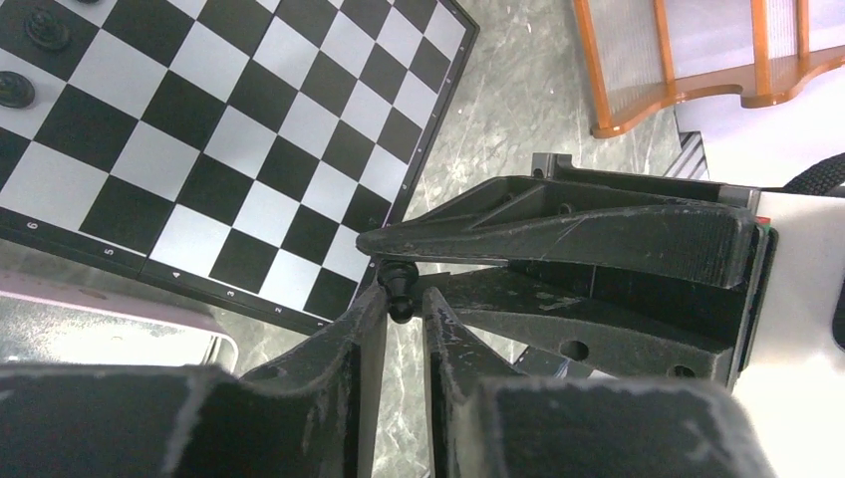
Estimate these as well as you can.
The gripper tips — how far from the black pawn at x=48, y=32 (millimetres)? 205 mm
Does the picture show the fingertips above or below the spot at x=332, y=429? above
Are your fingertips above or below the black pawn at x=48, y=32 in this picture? below
